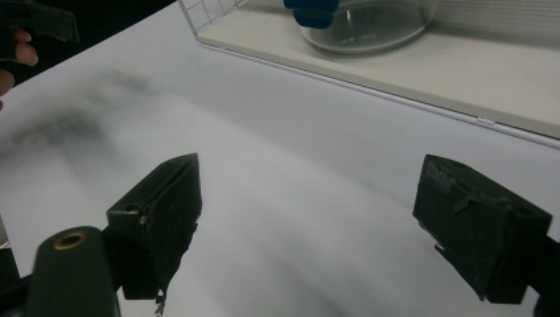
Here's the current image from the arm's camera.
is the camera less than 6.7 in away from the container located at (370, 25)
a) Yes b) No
b
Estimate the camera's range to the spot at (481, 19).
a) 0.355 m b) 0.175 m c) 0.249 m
c
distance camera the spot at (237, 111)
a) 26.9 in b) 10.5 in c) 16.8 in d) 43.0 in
b
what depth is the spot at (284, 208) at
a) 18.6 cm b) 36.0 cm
a
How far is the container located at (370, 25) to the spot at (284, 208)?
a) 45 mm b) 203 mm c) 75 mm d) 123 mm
b
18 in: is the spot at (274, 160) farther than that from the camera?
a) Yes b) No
b
